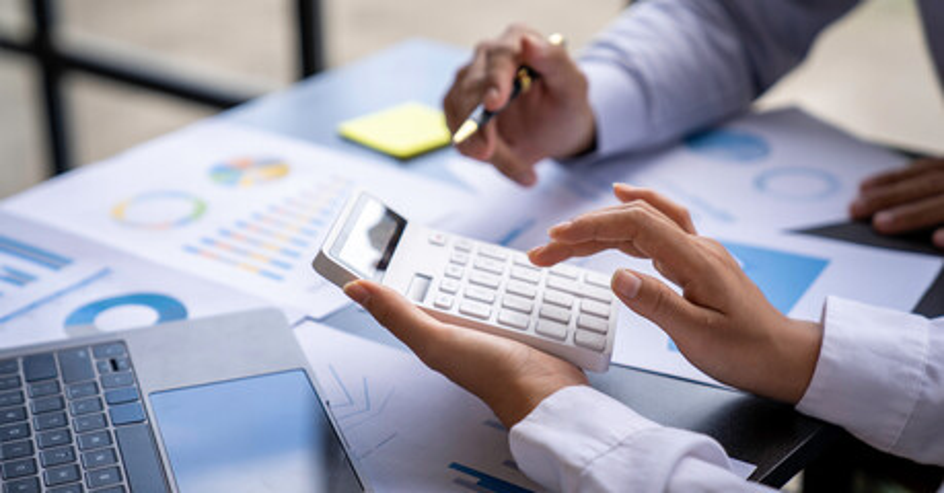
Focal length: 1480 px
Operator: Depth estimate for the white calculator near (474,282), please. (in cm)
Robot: 84.1
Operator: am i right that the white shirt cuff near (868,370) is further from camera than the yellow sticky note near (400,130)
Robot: No.
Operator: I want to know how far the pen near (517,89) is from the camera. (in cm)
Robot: 102.4
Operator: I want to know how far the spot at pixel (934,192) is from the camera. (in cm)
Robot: 99.7
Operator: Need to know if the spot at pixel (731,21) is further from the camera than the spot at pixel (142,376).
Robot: Yes.
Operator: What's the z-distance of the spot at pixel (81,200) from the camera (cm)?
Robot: 100.1
